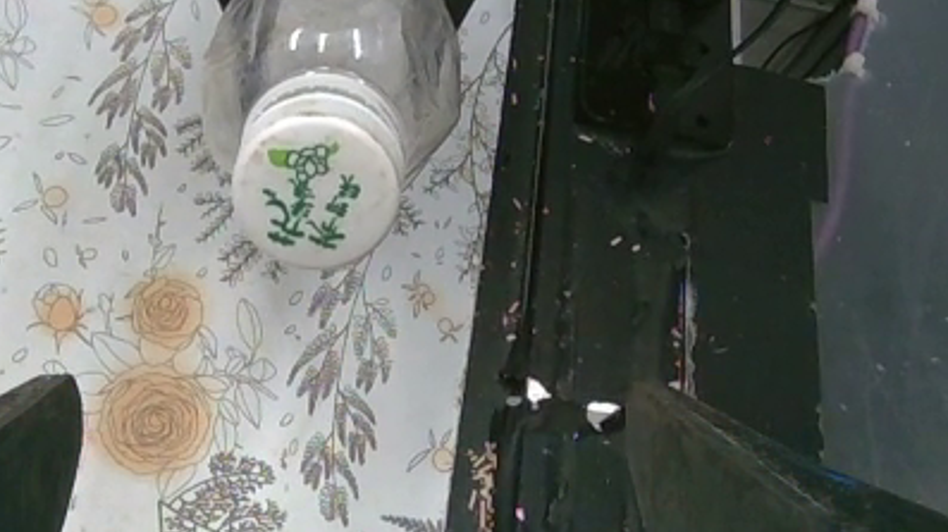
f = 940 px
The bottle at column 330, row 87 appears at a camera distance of 16.7 cm.
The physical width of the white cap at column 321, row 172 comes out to 2.9 cm.
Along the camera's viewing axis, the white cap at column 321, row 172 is 15.9 cm out.
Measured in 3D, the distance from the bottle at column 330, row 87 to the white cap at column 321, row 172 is 1.8 cm.
